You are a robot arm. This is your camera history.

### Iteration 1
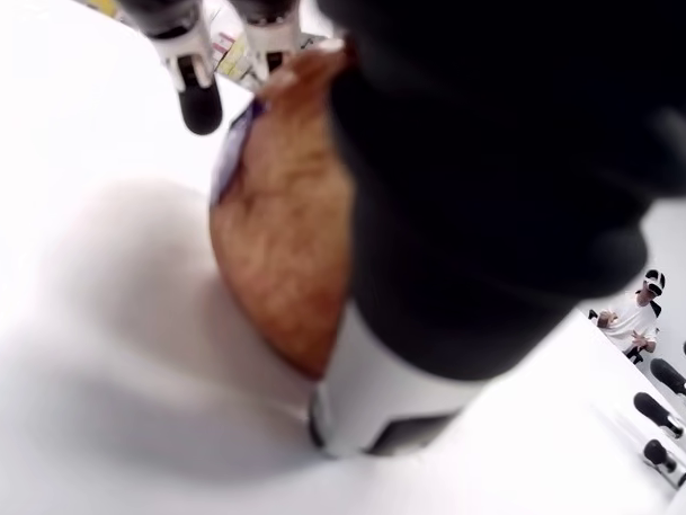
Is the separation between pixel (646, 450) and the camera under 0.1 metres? no
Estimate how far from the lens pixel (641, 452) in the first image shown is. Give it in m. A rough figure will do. 0.20

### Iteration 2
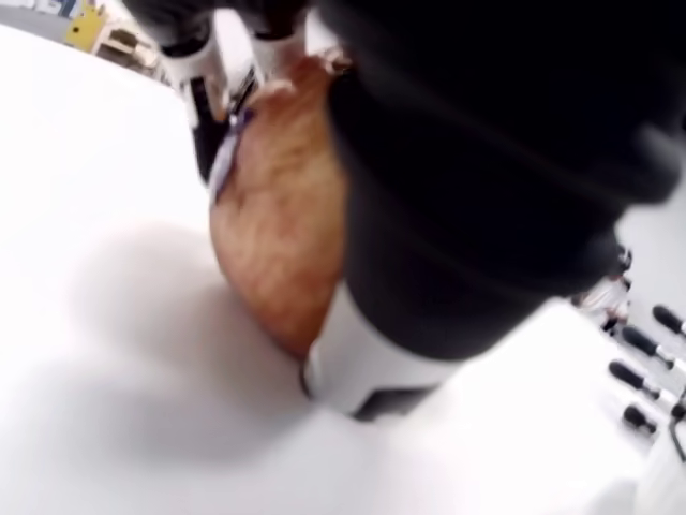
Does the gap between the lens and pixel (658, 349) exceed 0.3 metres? no
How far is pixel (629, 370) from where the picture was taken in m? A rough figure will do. 0.22
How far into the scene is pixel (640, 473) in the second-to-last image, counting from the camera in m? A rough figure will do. 0.18
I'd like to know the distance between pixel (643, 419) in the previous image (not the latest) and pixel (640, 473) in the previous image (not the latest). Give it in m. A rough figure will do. 0.05
